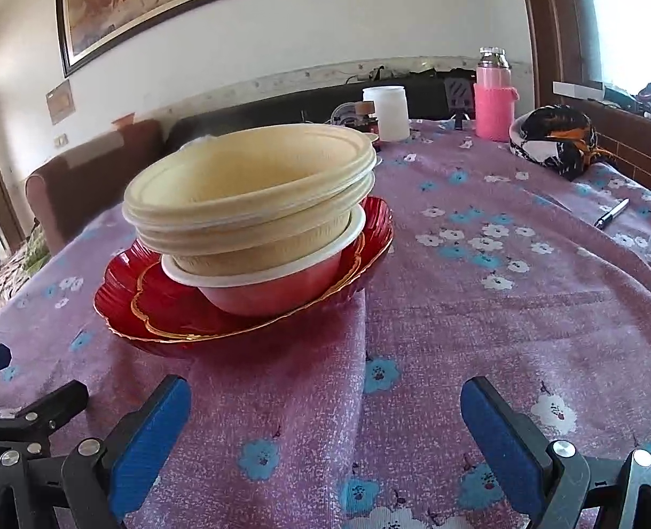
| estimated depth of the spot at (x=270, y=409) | 0.144 m |
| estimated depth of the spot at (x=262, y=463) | 0.119 m |
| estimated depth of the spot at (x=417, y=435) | 0.121 m |
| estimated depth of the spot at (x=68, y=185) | 1.093 m |
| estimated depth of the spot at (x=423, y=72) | 1.523 m |
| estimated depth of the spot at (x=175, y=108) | 1.759 m |
